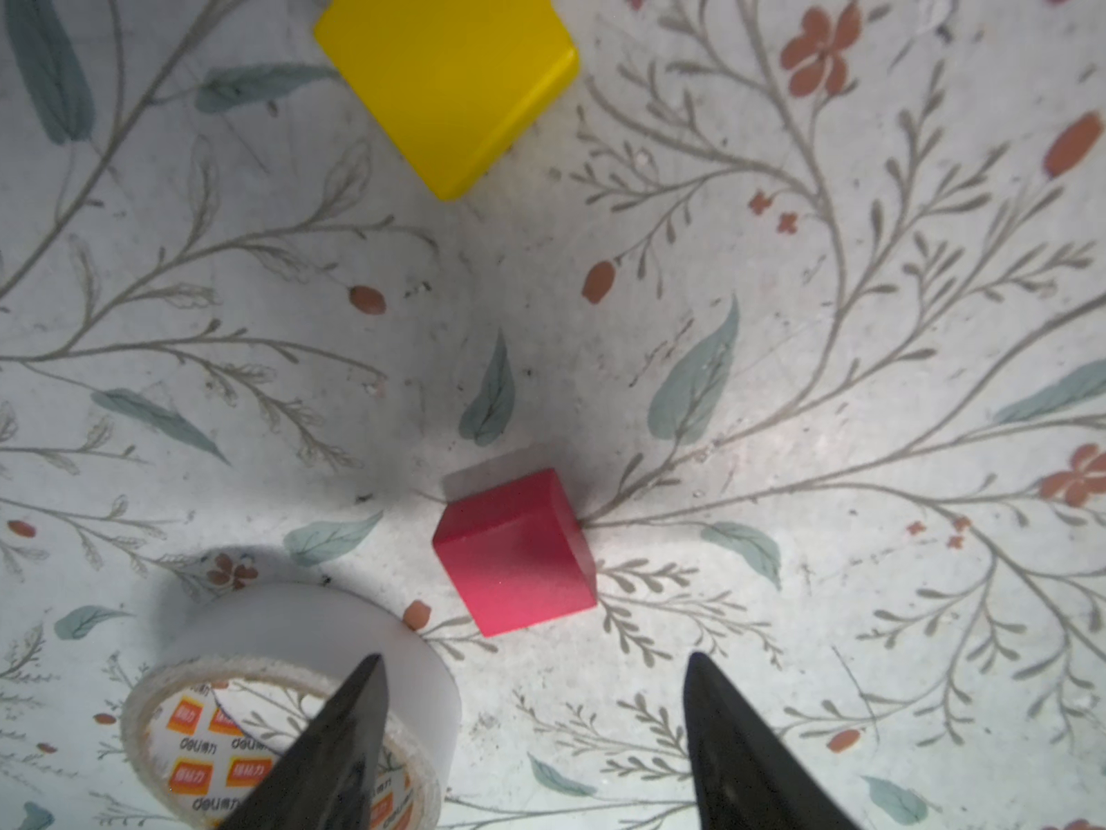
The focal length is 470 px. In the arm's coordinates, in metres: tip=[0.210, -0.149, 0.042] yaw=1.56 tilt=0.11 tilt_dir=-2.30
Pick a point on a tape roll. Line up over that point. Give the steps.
Tape roll: pixel (272, 648)
Spot straight below the gripper: (536, 611)
Gap right in the image ≈ -0.066 m
Gap up in the image ≈ -0.012 m
Image right, in the arm's axes = (cos(yaw), sin(yaw)) = (cos(1.56), sin(1.56)) = (0.011, 1.000)
Image up, in the arm's axes = (-sin(yaw), cos(yaw)) = (-1.000, 0.011)
Move = gap right × image right + gap up × image up = -0.066 × (0.011, 1.000) + (-0.012) × (-1.000, 0.011) = (0.011, -0.066) m
Goal = tip + move = (0.210, -0.149) + (0.011, -0.066) = (0.221, -0.215) m
Length of the move = √(0.011² + (-0.066)²) = 0.067 m
Lined up already (within 0.02 m)? 0.067 ≥ 0.02, so no
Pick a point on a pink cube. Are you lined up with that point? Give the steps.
Pink cube: pixel (517, 555)
Spot straight below the gripper: (536, 611)
Gap right in the image ≈ -0.005 m
Gap up in the image ≈ 0.015 m
Image right, in the arm's axes = (cos(yaw), sin(yaw)) = (cos(1.56), sin(1.56)) = (0.011, 1.000)
Image up, in the arm's axes = (-sin(yaw), cos(yaw)) = (-1.000, 0.011)
Move = gap right × image right + gap up × image up = -0.005 × (0.011, 1.000) + 0.015 × (-1.000, 0.011) = (-0.015, -0.005) m
Goal = tip + move = (0.210, -0.149) + (-0.015, -0.005) = (0.195, -0.154) m
Length of the move = √((-0.015)² + (-0.005)²) = 0.016 m
Lined up (within 0.02 m)? 0.016 < 0.02, so yes
